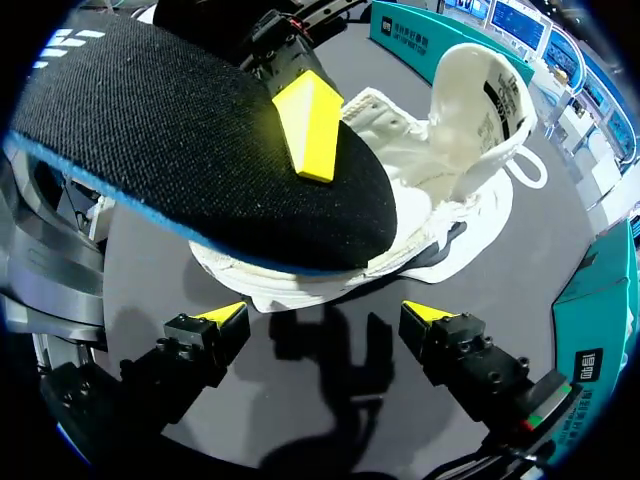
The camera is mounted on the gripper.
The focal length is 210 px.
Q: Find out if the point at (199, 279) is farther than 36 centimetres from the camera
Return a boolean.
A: False
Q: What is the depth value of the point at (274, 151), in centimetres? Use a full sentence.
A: The distance between the lens and the point at (274, 151) is 6.5 centimetres.
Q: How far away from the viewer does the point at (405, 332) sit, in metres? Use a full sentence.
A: The point at (405, 332) has a depth from the camera of 0.108 metres.
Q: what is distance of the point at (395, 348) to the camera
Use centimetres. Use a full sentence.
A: The point at (395, 348) is at a depth of 15.3 centimetres.
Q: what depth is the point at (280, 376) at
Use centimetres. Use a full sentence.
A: The z-distance from the camera to the point at (280, 376) is 14.6 centimetres.
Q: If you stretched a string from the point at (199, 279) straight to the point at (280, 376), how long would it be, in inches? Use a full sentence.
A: The point at (280, 376) lies at a distance from the point at (199, 279) of about 4.7 inches.
